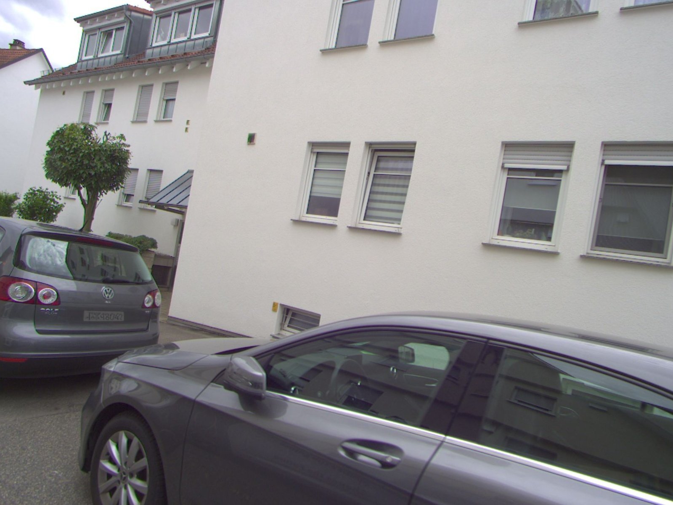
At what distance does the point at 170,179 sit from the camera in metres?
12.8

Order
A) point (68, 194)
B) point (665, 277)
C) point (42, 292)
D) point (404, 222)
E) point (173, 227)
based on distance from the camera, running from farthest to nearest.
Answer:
point (68, 194) → point (173, 227) → point (404, 222) → point (665, 277) → point (42, 292)

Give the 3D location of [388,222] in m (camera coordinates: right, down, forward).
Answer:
(0.81, -0.44, 6.41)

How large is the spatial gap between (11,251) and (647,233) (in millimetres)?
6375

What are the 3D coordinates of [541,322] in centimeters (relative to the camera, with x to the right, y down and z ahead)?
(241, 80, 481)

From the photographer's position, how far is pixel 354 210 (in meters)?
6.36

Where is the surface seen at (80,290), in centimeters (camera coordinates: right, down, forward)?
(-231, 33, 380)

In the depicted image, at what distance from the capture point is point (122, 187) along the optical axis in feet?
46.5

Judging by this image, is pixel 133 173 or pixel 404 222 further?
pixel 133 173

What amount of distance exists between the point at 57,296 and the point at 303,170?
13.6 ft

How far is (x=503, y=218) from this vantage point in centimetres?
531

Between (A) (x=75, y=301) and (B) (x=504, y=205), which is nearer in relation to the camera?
(A) (x=75, y=301)

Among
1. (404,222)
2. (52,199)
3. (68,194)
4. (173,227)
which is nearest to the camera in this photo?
(404,222)

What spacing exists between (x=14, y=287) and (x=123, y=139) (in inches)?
384

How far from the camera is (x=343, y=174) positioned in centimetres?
679

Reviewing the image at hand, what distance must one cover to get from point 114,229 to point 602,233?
46.4 feet

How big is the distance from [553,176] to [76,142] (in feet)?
37.2

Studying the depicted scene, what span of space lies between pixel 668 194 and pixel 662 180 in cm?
16

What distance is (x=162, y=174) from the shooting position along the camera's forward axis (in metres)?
13.3

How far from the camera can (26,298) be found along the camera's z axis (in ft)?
11.8

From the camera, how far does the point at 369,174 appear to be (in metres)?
6.44

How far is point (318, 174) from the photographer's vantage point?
702 cm

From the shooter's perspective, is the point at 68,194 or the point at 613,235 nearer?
the point at 613,235
